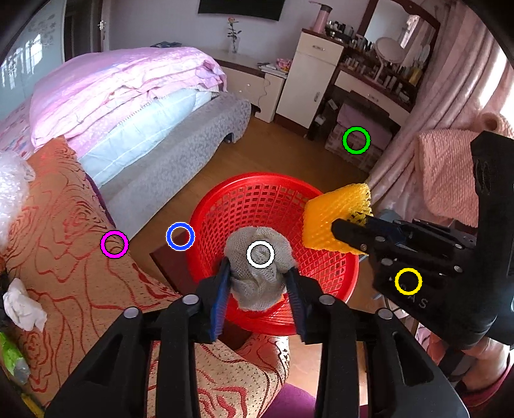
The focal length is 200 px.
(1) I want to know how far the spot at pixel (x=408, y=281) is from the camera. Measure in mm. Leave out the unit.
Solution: 74
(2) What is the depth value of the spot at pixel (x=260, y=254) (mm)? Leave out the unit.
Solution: 109
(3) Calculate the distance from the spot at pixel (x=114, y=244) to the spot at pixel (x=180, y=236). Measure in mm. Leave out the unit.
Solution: 244
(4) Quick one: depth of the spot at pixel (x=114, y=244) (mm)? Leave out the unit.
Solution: 134
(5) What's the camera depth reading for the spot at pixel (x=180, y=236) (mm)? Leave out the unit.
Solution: 375
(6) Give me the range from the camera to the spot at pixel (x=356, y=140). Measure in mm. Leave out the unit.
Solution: 1224
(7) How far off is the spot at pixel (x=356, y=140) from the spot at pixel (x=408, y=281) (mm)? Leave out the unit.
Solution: 1431
